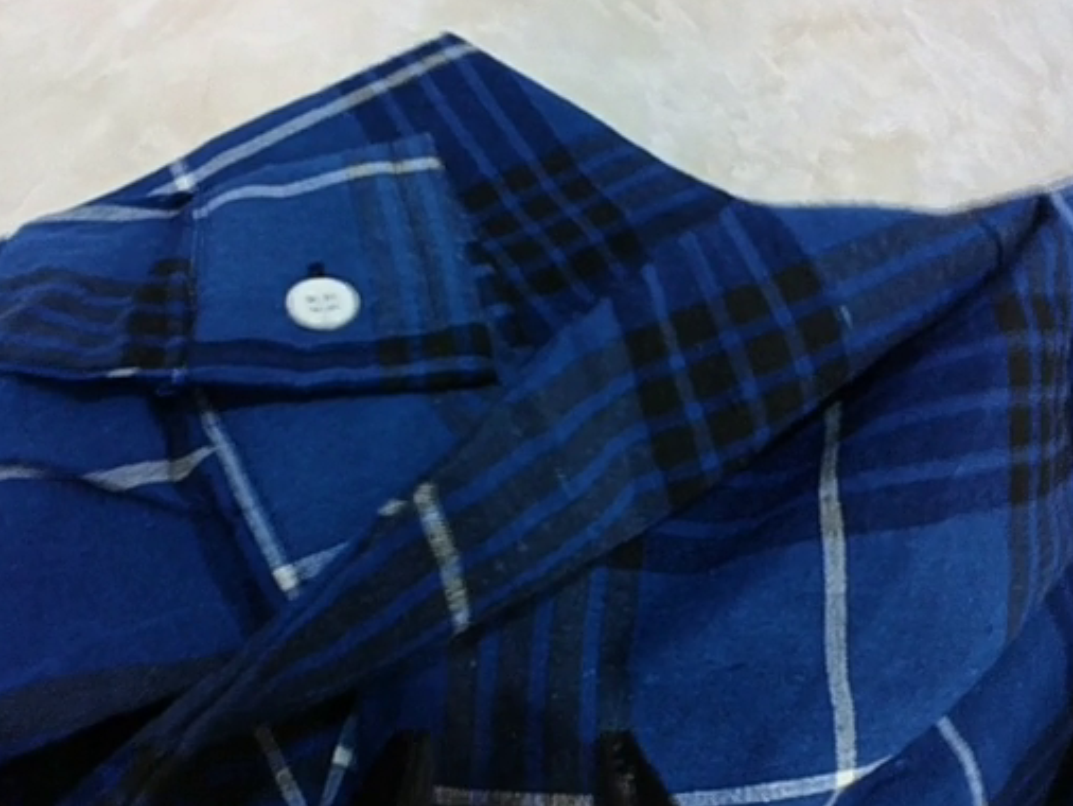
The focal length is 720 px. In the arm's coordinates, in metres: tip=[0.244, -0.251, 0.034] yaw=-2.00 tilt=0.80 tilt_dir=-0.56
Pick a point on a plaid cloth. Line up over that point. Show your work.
Plaid cloth: at (796, 499)
Spot straight below the gripper: (503, 755)
Gap right in the image: about 0.049 m
Gap up in the image: about 0.041 m
Image right, in the arm's axes = (cos(yaw), sin(yaw)) = (cos(-2.00), sin(-2.00)) = (-0.416, -0.909)
Image up, in the arm's axes = (-sin(yaw), cos(yaw)) = (0.909, -0.416)
Move = gap right * image right + gap up * image up = 0.049 * (-0.416, -0.909) + 0.041 * (0.909, -0.416) = (0.017, -0.062) m
New position = tip + move = (0.244, -0.251) + (0.017, -0.062) = (0.261, -0.313) m
Distance to move = sqrt(0.017^2 + (-0.062)^2) = 0.064 m
Lined up before moving (within 0.02 m)? 0.064 >= 0.02, so no
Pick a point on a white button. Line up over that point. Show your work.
White button: at (319, 302)
Spot straight below the gripper: (503, 755)
Gap right in the image: about -0.034 m
Gap up in the image: about 0.076 m
Image right, in the arm's axes = (cos(yaw), sin(yaw)) = (cos(-2.00), sin(-2.00)) = (-0.416, -0.909)
Image up, in the arm's axes = (-sin(yaw), cos(yaw)) = (0.909, -0.416)
Move = gap right * image right + gap up * image up = -0.034 * (-0.416, -0.909) + 0.076 * (0.909, -0.416) = (0.083, -0.001) m
New position = tip + move = (0.244, -0.251) + (0.083, -0.001) = (0.327, -0.252) m
Distance to move = sqrt(0.083^2 + (-0.001)^2) = 0.083 m
Lined up before moving (within 0.02 m)? 0.083 >= 0.02, so no
